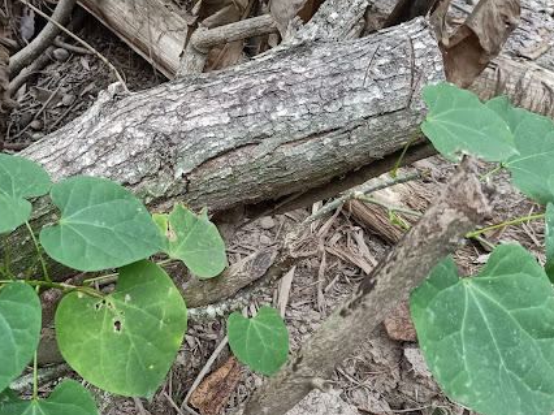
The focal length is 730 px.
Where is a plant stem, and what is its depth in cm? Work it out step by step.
Pixel: (506, 224)
Endpoints: (466, 236), (545, 214)
Apparent size = √((545 - 466)² + (236 - 214)²) = 82 px
Actual size ≈ 6.6 cm
Distance from the camera = focal length × actual size / apparent size = 730 × 6.6 / 82 = 58.8 cm
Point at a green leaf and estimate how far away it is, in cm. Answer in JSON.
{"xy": [496, 337], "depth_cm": 51.7}
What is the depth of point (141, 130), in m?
0.74
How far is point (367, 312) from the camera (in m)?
0.52
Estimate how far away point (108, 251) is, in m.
0.54
